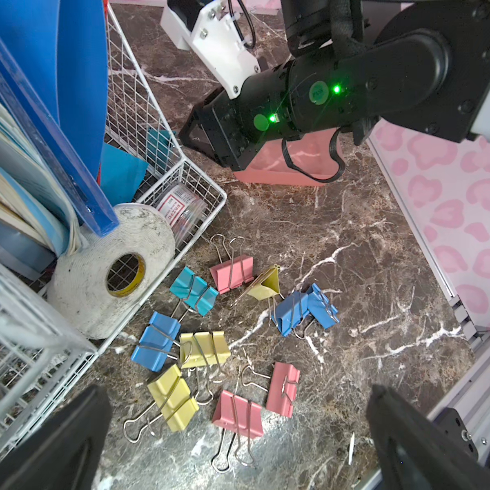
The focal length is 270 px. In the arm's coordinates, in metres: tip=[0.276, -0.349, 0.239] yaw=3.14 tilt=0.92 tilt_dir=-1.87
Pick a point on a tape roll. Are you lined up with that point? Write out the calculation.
Tape roll: pixel (93, 307)
Where the gripper would land if lowered vertically: (163, 377)
Gap right in the picture ~ -0.069 m
Gap up in the picture ~ 0.053 m
Picture right, in the arm's axes = (cos(yaw), sin(yaw)) = (cos(3.14), sin(3.14)) = (-1.000, 0.002)
Picture up, in the arm's axes = (-sin(yaw), cos(yaw)) = (-0.002, -1.000)
Move = gap right * picture right + gap up * picture up = -0.069 * (-1.000, 0.002) + 0.053 * (-0.002, -1.000) = (0.069, -0.053) m
Target = tip + move = (0.276, -0.349) + (0.069, -0.053) = (0.345, -0.402) m
Length of the move = sqrt(0.069**2 + (-0.053)**2) = 0.087 m
Lined up (within 0.02 m)? 0.087 >= 0.02, so no
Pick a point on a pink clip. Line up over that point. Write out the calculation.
Pink clip: pixel (229, 402)
Where the gripper would land if lowered vertically: (163, 377)
Gap right in the picture ~ 0.073 m
Gap up in the picture ~ -0.025 m
Picture right, in the arm's axes = (cos(yaw), sin(yaw)) = (cos(3.14), sin(3.14)) = (-1.000, 0.002)
Picture up, in the arm's axes = (-sin(yaw), cos(yaw)) = (-0.002, -1.000)
Move = gap right * picture right + gap up * picture up = 0.073 * (-1.000, 0.002) + (-0.025) * (-0.002, -1.000) = (-0.073, 0.025) m
Target = tip + move = (0.276, -0.349) + (-0.073, 0.025) = (0.203, -0.324) m
Length of the move = sqrt((-0.073)**2 + 0.025**2) = 0.077 m
Already lined up (within 0.02 m)? 0.077 >= 0.02, so no
